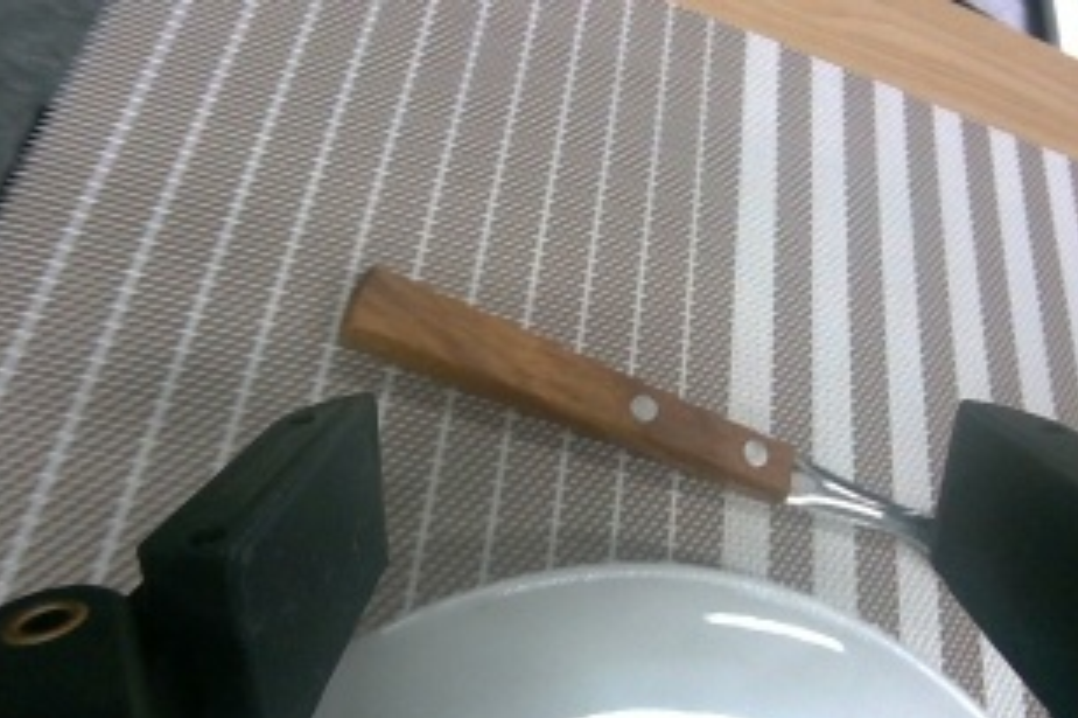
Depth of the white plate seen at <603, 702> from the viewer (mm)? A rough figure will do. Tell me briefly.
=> It's about 137 mm away.
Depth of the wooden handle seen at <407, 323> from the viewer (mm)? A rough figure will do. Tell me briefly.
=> It's about 147 mm away.
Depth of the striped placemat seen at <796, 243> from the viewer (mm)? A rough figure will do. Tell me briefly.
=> It's about 204 mm away.
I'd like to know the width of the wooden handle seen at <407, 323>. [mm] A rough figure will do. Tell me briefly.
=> Approximately 14 mm.
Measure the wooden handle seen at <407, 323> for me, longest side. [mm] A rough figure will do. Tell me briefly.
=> It's 98 mm long.
